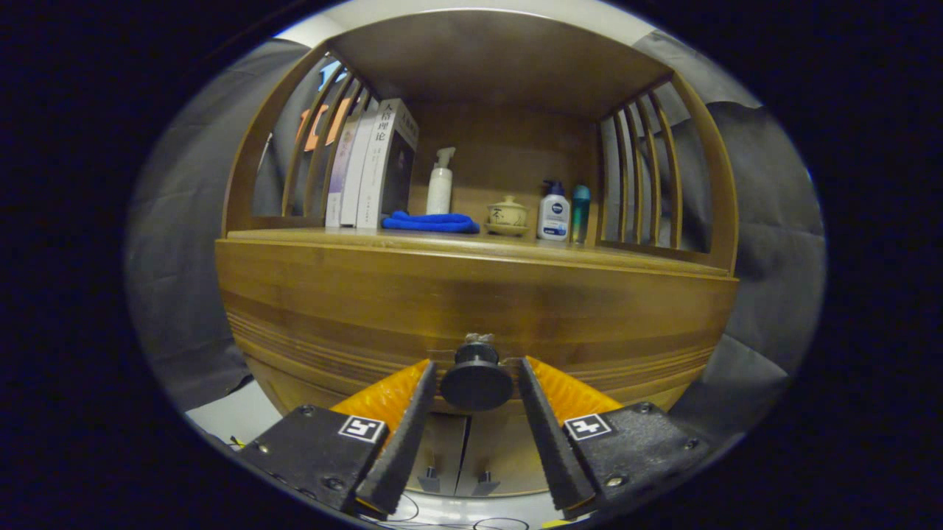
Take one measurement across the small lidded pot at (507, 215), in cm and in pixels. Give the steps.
Actual span: about 7.0 cm
Opposite edges: (488, 214), (526, 217)
Span in pixels = sqrt((526 - 488)^2 + (217 - 214)^2) = 38 px
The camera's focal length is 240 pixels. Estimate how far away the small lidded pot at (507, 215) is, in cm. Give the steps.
Depth = focal length * actual span / span in pixels = 240 * 7.0 / 38 = 44.2 cm
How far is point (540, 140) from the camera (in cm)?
47.3
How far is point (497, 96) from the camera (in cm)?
38.1
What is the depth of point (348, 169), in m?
0.313
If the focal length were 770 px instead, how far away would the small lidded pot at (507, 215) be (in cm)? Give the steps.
Depth = focal length * actual span / span in pixels = 770 * 7.0 / 38 = 141.8 cm
